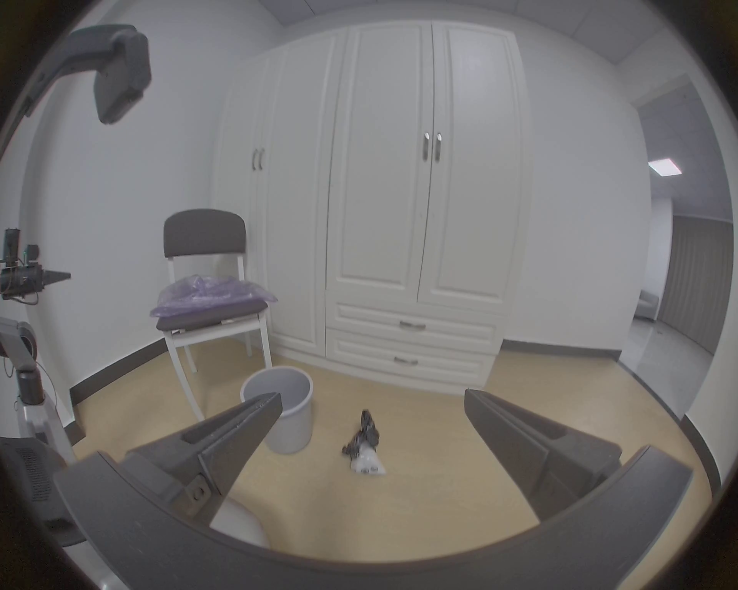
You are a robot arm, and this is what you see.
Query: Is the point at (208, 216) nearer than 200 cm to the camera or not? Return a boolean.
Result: True
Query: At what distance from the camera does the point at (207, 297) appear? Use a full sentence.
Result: The point at (207, 297) lies at roughly 56.2 cm from the camera.
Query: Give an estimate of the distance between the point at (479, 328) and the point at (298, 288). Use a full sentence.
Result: Between the point at (479, 328) and the point at (298, 288), the distance is 82.4 cm.
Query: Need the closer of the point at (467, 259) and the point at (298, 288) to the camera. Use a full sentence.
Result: Of the point at (467, 259) and the point at (298, 288), the one in front from the camera's view is the point at (467, 259).
